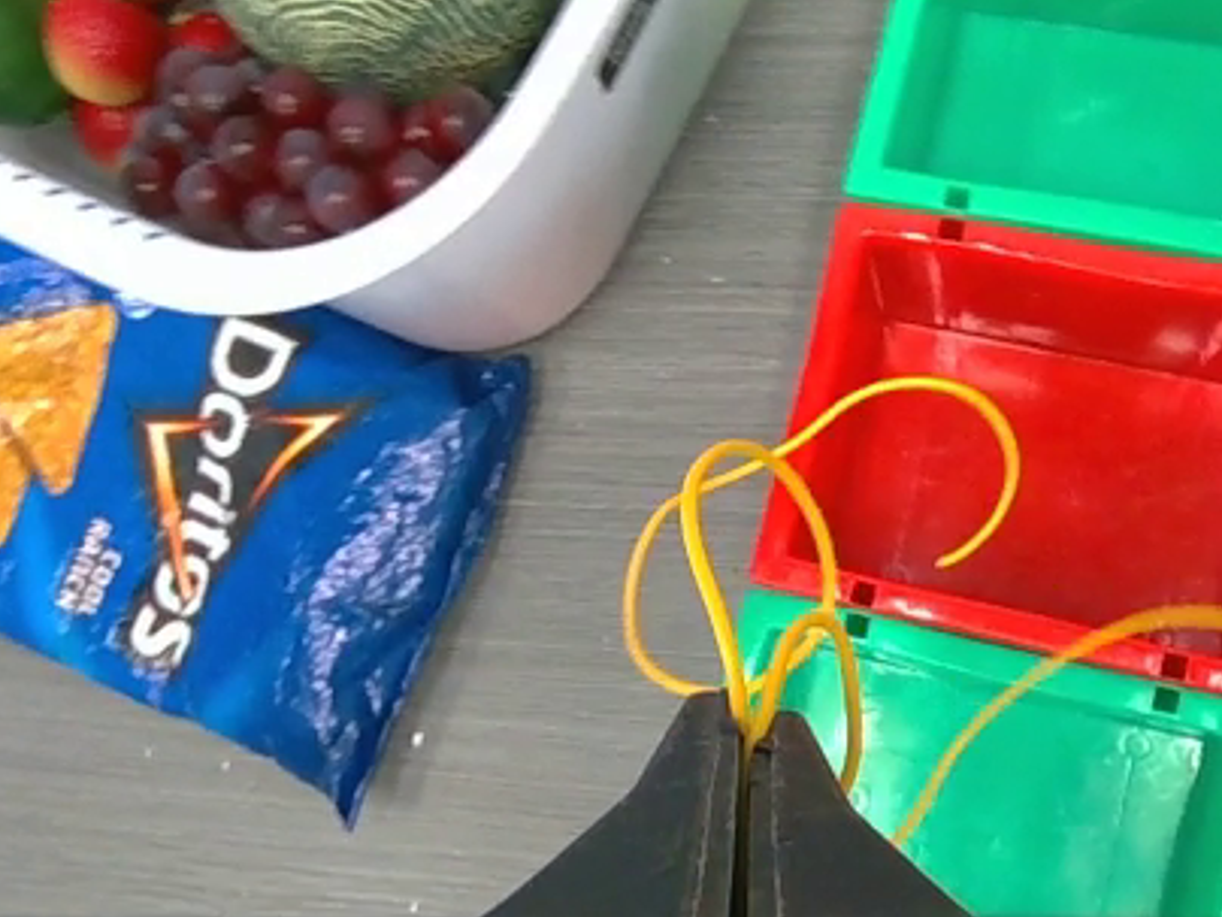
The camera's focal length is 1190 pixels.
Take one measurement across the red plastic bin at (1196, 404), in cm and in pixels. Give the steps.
Actual size: about 11.7 cm
Edges: (1053, 648), (1121, 248)
Size in the image = sqrt((1121 - 1053)^2 + (648 - 248)^2) = 406 px
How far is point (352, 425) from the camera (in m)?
0.416
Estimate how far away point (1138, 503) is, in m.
0.406
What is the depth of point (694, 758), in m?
0.120
